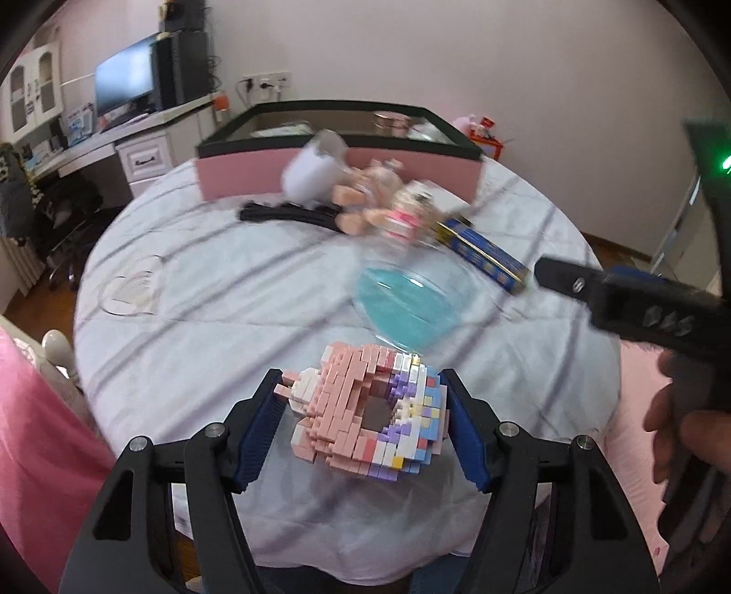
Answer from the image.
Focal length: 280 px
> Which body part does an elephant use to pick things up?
Its trunk
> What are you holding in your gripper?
A ring-shaped toy made of small building bricks
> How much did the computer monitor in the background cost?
I can't tell what the monitor cost from a photo.
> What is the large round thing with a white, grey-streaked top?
A table
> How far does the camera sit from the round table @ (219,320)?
roughly 14.6 cm
